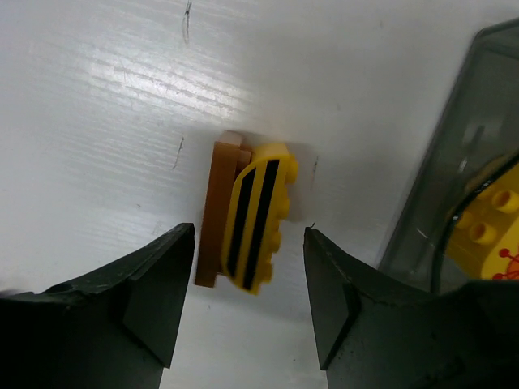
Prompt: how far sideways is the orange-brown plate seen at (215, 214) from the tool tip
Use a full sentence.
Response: For the fingers to line up with the orange-brown plate seen at (215, 214), the hand should shift 1.1 centimeters to the left.

